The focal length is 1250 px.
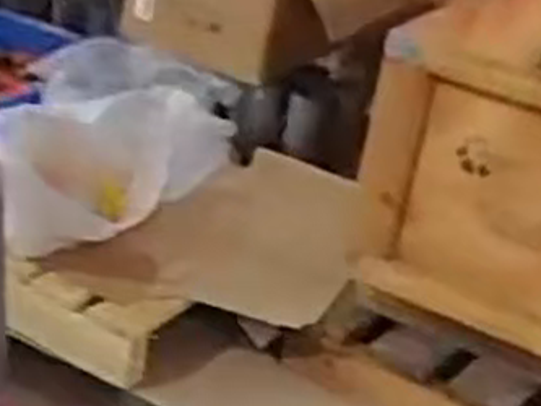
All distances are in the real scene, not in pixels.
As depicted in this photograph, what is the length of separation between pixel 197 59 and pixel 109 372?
0.728 meters

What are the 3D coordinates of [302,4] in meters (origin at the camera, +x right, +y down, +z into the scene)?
(0.055, -0.346, 2.206)

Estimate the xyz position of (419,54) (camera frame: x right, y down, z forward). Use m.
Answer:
(0.203, -0.203, 1.749)

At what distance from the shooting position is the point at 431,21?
192.1 cm

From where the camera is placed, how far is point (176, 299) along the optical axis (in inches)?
74.87

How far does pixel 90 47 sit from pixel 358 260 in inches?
26.49

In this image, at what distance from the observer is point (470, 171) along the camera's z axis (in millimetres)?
1807

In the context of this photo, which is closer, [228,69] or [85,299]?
[85,299]

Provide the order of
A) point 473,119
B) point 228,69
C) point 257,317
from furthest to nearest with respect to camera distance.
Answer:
point 228,69, point 257,317, point 473,119

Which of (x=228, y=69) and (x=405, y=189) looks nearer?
(x=405, y=189)

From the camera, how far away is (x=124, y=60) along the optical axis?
226.3cm

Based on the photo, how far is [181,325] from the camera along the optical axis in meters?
1.951

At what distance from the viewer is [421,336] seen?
1988 millimetres

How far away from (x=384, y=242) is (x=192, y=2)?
627mm

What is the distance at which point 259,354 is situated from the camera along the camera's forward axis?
1.890 metres

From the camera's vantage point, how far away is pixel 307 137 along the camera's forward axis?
7.581 feet

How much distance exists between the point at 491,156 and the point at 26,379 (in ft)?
4.077

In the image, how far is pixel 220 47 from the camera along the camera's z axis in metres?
2.376

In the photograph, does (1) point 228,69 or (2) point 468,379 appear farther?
(1) point 228,69

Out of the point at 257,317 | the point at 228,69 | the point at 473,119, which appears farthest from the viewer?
the point at 228,69

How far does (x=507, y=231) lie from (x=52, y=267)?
66.1 cm

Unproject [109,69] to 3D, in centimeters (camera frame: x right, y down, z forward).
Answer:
(-28.6, -24.0, 221.8)

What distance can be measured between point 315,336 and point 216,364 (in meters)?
0.178
